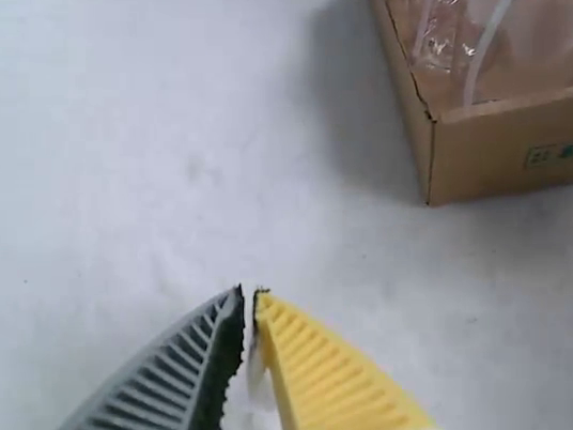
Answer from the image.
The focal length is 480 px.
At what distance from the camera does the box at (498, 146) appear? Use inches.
6.2in.
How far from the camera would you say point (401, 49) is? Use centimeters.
18.1cm.
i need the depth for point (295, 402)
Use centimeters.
9.5cm.
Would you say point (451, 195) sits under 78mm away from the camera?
No.
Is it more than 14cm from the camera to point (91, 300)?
Yes.
